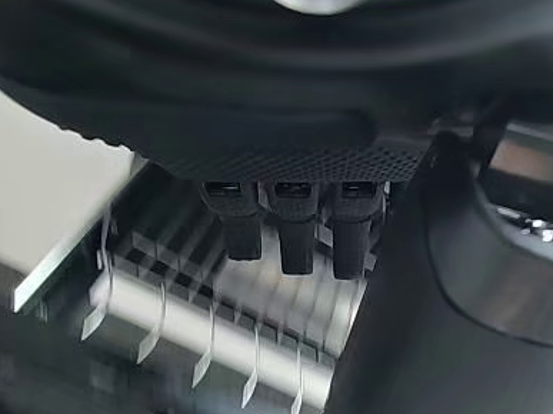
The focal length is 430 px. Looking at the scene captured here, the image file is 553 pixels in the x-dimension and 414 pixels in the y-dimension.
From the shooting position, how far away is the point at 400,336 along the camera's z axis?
65 mm

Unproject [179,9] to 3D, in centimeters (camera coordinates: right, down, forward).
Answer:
(-1.0, -2.0, 4.9)

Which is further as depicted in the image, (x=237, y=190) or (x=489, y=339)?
(x=237, y=190)

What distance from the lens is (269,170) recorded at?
0.091 meters

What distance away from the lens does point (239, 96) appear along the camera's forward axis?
0.058 meters

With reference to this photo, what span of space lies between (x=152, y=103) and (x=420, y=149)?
0.135 feet

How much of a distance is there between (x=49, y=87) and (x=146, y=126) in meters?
0.012

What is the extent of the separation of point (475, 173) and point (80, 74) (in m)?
0.052

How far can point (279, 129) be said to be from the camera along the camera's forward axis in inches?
2.49

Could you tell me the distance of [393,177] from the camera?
9.5 cm

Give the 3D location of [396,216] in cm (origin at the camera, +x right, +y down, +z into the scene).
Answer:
(2.0, 0.1, 6.9)

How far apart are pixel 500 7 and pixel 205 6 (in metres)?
0.030

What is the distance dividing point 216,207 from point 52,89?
85 mm

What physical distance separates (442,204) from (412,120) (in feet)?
0.040

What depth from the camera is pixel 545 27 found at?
0.142 feet

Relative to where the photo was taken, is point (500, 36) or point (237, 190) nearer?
point (500, 36)

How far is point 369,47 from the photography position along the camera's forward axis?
4.8cm

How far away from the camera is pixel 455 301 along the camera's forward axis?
0.058 m

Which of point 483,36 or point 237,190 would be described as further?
point 237,190

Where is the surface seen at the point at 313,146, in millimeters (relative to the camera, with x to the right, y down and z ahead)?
(6, -9, 67)

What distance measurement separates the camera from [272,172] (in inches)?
3.63
